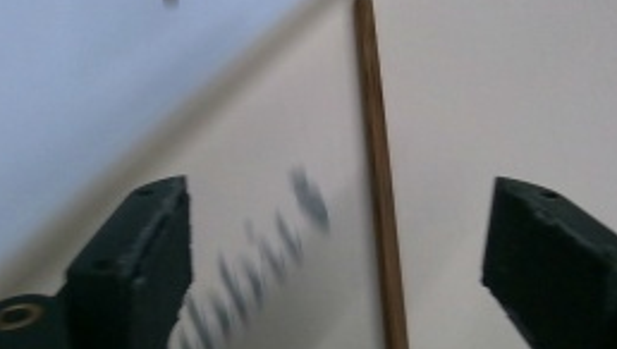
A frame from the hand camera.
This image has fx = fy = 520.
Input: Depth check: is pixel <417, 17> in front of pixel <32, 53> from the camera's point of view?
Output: no
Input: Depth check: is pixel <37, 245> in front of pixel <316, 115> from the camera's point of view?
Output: yes
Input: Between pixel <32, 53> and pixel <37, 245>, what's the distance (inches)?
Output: 2.8 inches
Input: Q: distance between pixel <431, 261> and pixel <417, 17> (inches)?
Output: 3.8 inches
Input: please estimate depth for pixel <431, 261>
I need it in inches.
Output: 6.5 inches
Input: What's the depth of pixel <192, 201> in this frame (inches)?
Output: 6.4 inches
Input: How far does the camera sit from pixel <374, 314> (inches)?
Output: 6.2 inches
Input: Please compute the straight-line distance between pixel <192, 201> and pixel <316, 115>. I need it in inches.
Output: 2.1 inches
